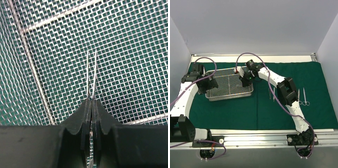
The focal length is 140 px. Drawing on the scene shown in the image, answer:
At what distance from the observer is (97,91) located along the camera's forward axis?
0.173m

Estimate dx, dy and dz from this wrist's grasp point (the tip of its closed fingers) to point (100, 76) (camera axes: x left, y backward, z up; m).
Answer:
(-0.014, -0.021, 0.028)

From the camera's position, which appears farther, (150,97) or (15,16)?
(15,16)

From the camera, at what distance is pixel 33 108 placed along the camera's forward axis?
7.10 inches

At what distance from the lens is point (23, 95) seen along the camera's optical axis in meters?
0.171

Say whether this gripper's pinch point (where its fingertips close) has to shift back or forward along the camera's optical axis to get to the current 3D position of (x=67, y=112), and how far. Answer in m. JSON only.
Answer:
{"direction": "forward", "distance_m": 0.036}

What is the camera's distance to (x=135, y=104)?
16.5 cm

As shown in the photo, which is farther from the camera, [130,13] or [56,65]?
[56,65]

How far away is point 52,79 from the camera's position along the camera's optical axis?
0.184 m

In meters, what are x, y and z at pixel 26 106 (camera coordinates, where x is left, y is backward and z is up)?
(0.069, -0.170, -0.027)

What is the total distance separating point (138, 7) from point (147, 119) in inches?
5.20

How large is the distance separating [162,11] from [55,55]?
0.137 metres

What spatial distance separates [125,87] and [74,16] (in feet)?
0.350

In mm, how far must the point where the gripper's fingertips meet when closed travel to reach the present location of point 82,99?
31

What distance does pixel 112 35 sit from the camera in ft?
0.532

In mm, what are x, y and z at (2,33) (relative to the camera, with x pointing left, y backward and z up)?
(98, -169, 61)

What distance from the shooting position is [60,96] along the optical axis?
0.185 m

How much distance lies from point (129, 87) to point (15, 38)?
16.0 centimetres

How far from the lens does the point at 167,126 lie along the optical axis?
31mm

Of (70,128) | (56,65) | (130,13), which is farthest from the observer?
(56,65)

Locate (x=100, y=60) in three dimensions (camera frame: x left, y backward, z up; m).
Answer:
(-0.020, -0.168, 0.029)

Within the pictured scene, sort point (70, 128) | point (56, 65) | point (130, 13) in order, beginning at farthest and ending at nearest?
point (56, 65), point (130, 13), point (70, 128)

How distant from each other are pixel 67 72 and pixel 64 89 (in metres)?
0.022

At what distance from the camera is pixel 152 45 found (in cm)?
15.4

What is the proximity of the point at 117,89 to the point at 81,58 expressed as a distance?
0.060m

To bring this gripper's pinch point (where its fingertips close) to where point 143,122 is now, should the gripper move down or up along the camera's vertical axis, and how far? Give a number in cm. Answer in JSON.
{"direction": "down", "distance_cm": 2.9}

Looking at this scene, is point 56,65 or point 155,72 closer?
point 155,72
